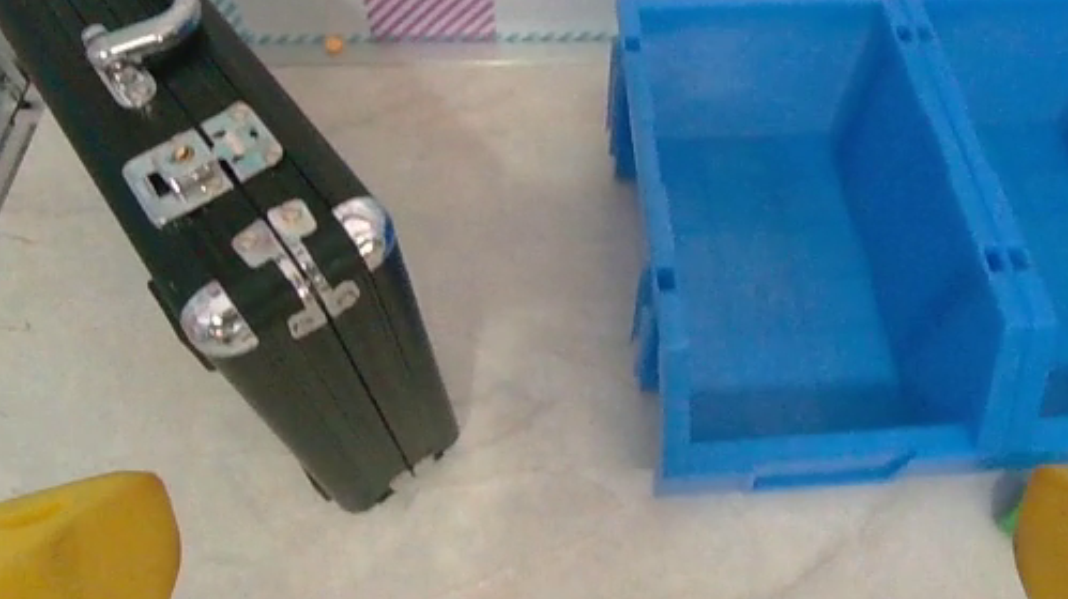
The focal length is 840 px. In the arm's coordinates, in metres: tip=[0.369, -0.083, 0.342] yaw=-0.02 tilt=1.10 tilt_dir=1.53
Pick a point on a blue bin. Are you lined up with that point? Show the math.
Blue bin: pixel (835, 324)
Where the gripper would land if it went straight down: below the picture
Offset right in the picture ≈ 0.149 m
Offset up in the picture ≈ 0.194 m
Picture right, in the arm's axes = (cos(yaw), sin(yaw)) = (cos(-0.02), sin(-0.02)) = (1.000, -0.020)
Picture up, in the arm's axes = (-sin(yaw), cos(yaw)) = (0.020, 1.000)
Move = offset right × picture right + offset up × picture up = 0.149 × (1.000, -0.020) + 0.194 × (0.020, 1.000) = (0.153, 0.191) m
New position = tip + move = (0.369, -0.083) + (0.153, 0.191) = (0.522, 0.108) m
Length of the move = √(0.153² + 0.191²) = 0.245 m
Lined up (within 0.02 m)? 0.245 ≥ 0.02, so no
